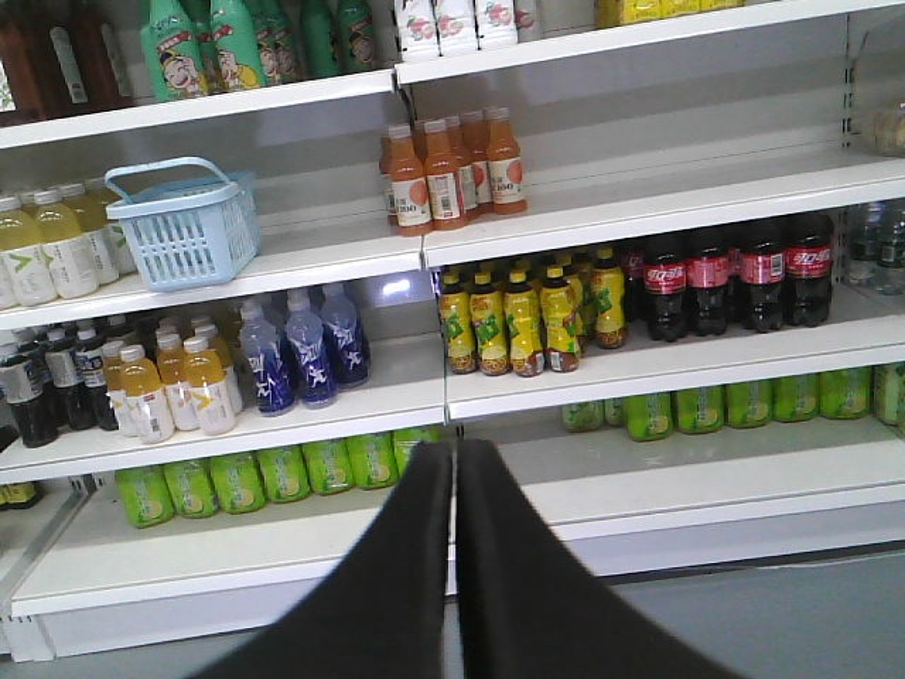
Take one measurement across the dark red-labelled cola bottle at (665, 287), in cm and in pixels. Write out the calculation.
Actual size ≈ 7.3 cm
Opposite edges: (645, 288), (685, 287)
Size in pixels = √((685 − 645)² + (288 − 287)²) = 40 px
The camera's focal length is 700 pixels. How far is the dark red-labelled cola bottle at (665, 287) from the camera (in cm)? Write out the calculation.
Depth = focal length × actual size ÷ size in pixels = 700 × 7.3 ÷ 40 = 127.8 cm
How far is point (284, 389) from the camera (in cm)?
135.7
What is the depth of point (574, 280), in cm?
131.2
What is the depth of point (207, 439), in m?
1.31
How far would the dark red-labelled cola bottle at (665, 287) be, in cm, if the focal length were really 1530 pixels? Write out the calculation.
Depth = focal length × actual size ÷ size in pixels = 1530 × 7.3 ÷ 40 = 279.2 cm
